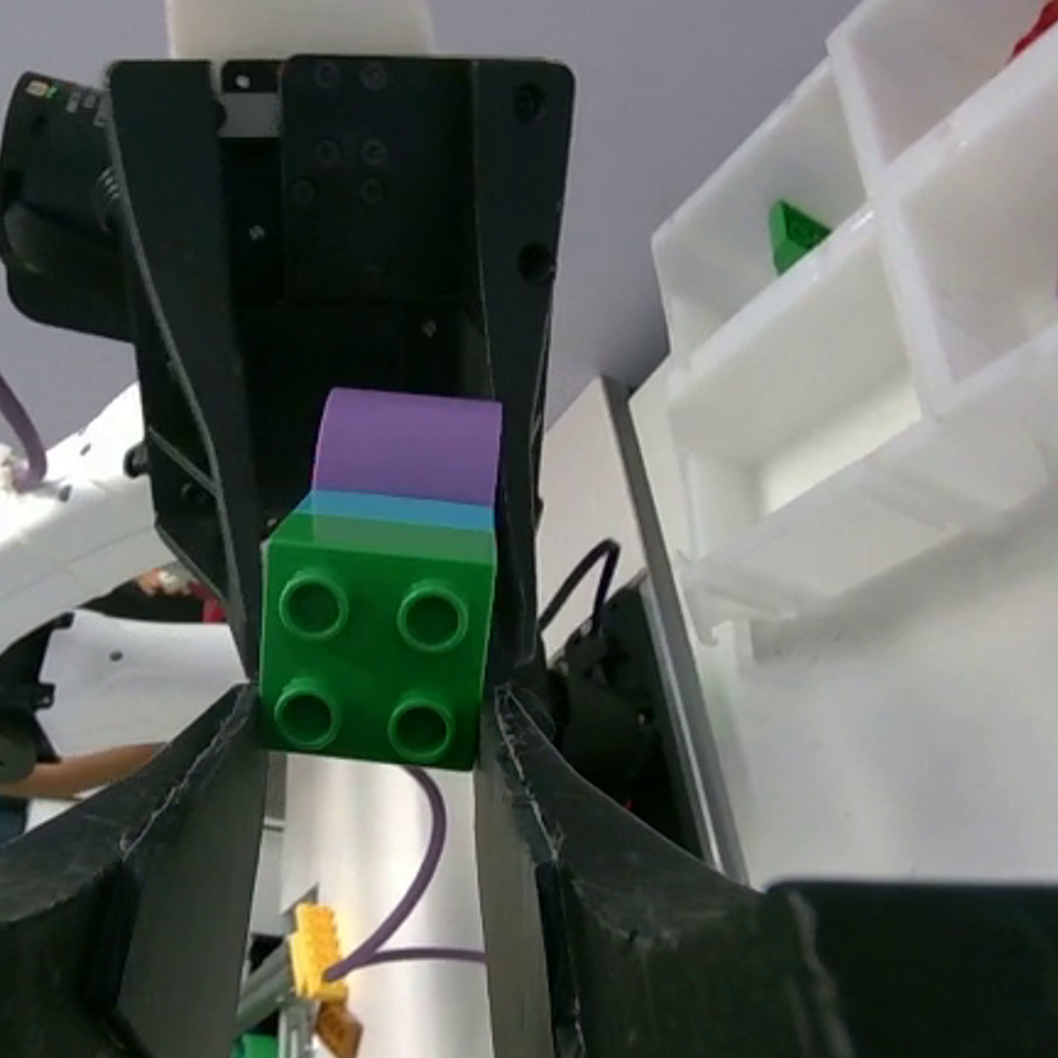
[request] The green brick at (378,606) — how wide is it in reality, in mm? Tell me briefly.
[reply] 31 mm or so.
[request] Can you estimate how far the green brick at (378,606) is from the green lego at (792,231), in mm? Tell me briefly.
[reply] 482 mm
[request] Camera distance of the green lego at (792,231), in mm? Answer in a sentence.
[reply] The depth is 517 mm.
